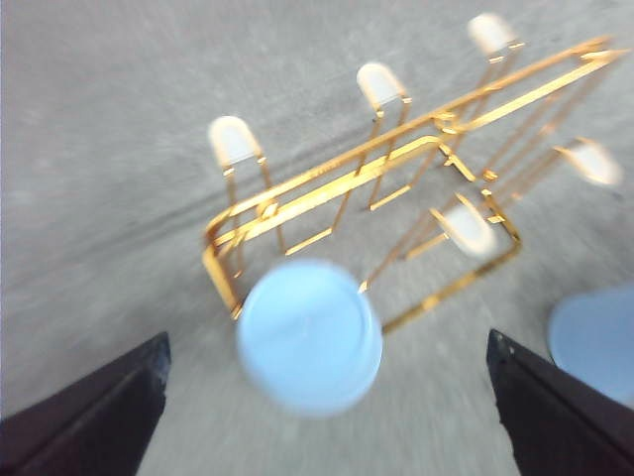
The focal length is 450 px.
camera to the surface at (370, 340) distance pls
A: 7.7 in
B: 26.4 in
C: 14.3 in
D: 4.2 in
-> A
Give me the range from the camera to the surface at (336, 336).
A: 7.5 in
B: 4.8 in
C: 11.8 in
D: 18.6 in
-> A
Depth reading at the surface at (189, 227)?
A: 9.5 in
B: 14.3 in
-> B
